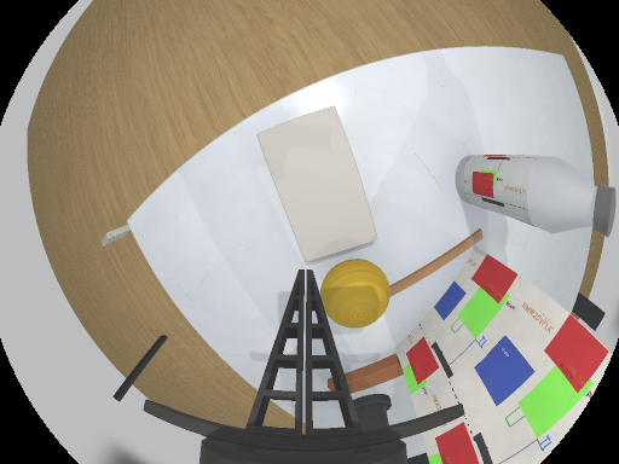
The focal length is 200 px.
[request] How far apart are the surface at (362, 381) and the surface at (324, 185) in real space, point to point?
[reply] 28.8 cm
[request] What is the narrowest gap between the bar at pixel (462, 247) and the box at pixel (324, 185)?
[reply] 6.8 cm
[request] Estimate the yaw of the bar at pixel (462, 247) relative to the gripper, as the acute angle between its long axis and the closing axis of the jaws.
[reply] 32°
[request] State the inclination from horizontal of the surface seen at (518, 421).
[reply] 90°
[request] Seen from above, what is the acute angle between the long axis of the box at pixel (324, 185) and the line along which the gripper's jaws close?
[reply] 69°
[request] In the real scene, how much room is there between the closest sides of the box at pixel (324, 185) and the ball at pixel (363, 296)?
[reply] 0.9 cm
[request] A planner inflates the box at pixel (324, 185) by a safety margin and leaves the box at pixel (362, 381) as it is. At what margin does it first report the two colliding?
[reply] 20.0 cm
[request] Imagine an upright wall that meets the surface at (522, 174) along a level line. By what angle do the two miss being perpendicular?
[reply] 90°
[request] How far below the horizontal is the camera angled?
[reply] 73°
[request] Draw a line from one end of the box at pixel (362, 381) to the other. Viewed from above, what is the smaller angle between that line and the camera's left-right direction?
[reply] 32°
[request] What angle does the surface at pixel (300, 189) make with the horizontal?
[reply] 0°
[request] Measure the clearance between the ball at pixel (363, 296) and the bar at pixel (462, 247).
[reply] 2.0 cm
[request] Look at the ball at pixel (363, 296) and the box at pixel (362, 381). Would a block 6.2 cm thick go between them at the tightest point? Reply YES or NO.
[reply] YES
